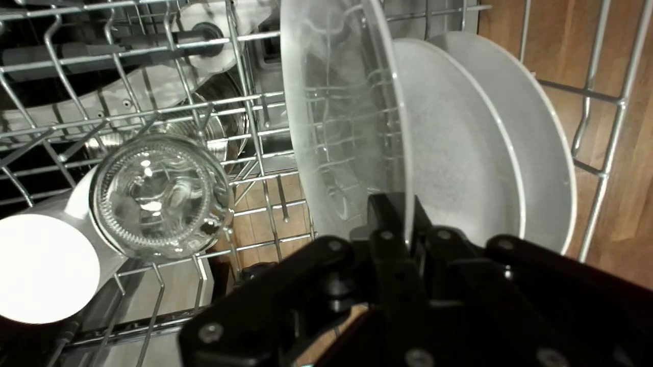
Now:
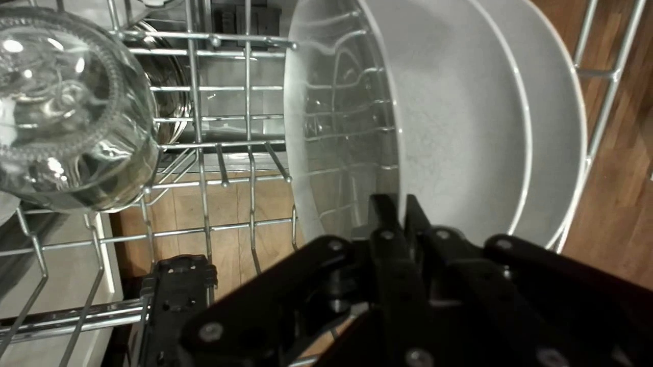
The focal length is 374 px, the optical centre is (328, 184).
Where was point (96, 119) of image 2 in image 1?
[196, 209]
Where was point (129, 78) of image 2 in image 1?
[213, 173]
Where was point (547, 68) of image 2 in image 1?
[540, 121]
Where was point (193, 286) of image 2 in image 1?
hidden
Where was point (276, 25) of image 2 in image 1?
hidden
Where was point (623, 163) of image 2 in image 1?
out of view
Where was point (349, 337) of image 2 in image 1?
on the gripper
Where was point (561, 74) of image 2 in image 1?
[552, 127]
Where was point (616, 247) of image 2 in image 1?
out of view
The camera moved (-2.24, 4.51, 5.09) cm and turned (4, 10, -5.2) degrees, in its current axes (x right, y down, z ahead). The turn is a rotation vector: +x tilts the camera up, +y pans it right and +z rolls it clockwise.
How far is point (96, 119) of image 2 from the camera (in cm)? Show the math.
In image 1: (196, 209)
Lens distortion: small
Corrected for the turn = (196, 209) rotated by (-4, -10, 5.2) degrees = (113, 222)
Parallax in y = 222 - 119 = 103 px
Pixels from centre = 222 - 184 = 38 px
Depth = (focal length * move down - pixels from centre * move ahead) / parallax = (374 * 4.51 - 38 * 5.09) / 103 = (1686.74 - 193.42) / 103 = 1493.32 / 103 = 14.5 cm
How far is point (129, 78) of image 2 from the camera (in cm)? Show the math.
In image 1: (213, 173)
Lens distortion: small
Corrected for the turn = (213, 173) rotated by (-4, -10, 5.2) degrees = (137, 185)
Parallax in y = 185 - 78 = 107 px
Pixels from centre = 185 - 184 = 1 px
Depth = (focal length * move down - pixels from centre * move ahead) / parallax = (374 * 4.51 - 1 * 5.09) / 107 = (1686.74 - 5.09) / 107 = 1681.65 / 107 = 15.7 cm
